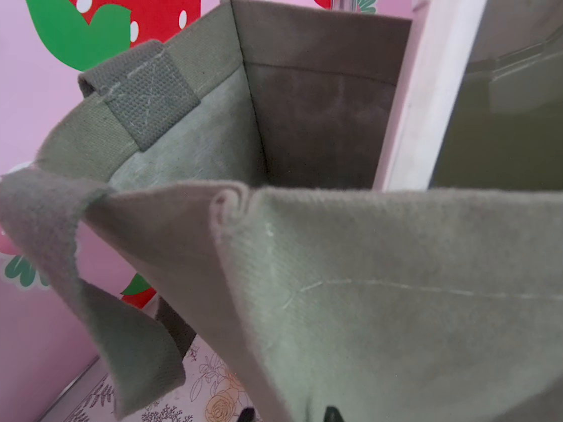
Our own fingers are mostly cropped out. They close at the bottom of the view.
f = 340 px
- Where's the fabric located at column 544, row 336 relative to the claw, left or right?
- right
